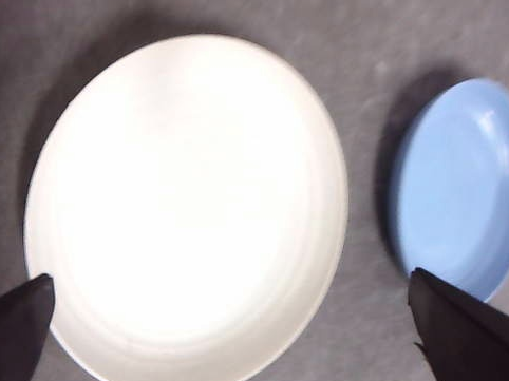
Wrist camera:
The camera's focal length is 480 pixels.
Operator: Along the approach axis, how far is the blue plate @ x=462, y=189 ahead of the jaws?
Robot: 29.2 centimeters ahead.
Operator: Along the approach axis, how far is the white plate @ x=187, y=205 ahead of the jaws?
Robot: 15.6 centimeters ahead.
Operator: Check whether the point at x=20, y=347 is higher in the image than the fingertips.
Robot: No.
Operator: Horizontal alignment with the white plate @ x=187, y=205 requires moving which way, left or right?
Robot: I'm going with left.
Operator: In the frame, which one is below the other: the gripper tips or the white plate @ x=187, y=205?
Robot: The gripper tips appear below the white plate @ x=187, y=205 in the frame.
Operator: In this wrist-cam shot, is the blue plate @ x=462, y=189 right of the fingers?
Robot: Yes.
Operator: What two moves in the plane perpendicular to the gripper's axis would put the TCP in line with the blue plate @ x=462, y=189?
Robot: Aligning the claw with the blue plate @ x=462, y=189 in gripper coordinates takes 20.3 centimeters right and 9.7 centimeters down.
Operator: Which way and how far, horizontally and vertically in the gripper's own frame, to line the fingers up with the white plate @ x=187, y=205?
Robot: The gripper should go 2.9 centimeters left and 5.0 centimeters down.
